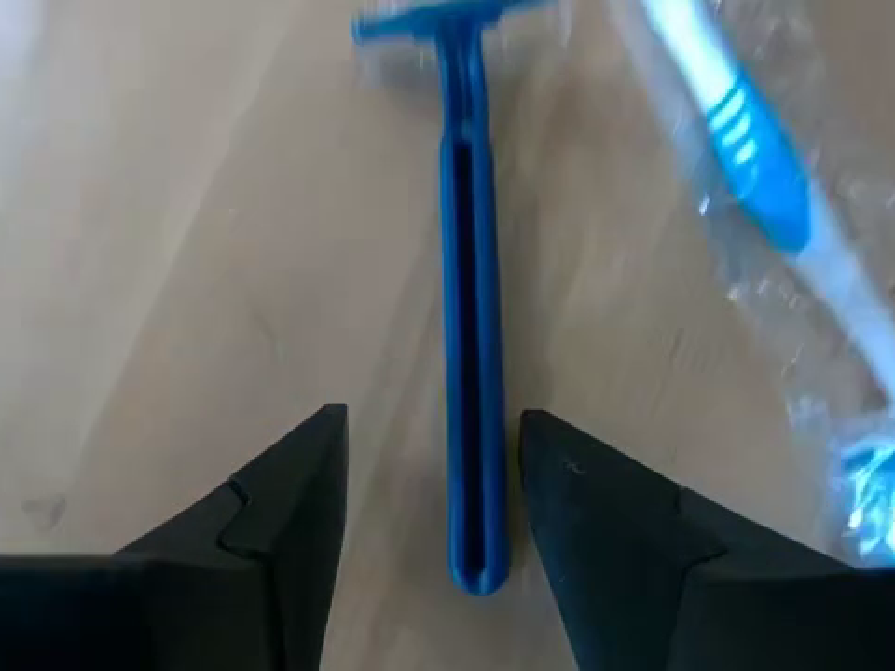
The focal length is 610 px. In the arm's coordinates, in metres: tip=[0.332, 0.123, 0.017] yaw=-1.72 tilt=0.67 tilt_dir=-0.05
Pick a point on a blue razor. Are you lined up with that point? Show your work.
Blue razor: pixel (463, 319)
Spot straight below the gripper: (438, 445)
Error right in the picture ≈ 0.006 m
Error up in the picture ≈ 0.023 m
Picture right, in the arm's axes = (cos(yaw), sin(yaw)) = (cos(-1.72), sin(-1.72)) = (-0.149, -0.989)
Picture up, in the arm's axes = (-sin(yaw), cos(yaw)) = (0.989, -0.149)
Move = error right · picture right + error up · picture up = 0.006 · (-0.149, -0.989) + 0.023 · (0.989, -0.149) = (0.022, -0.009) m
Target = tip + move = (0.332, 0.123) + (0.022, -0.009) = (0.354, 0.114) m
Length of the move = √(0.022² + (-0.009)²) = 0.024 m
Lined up (within 0.02 m)? 0.024 ≥ 0.02, so no
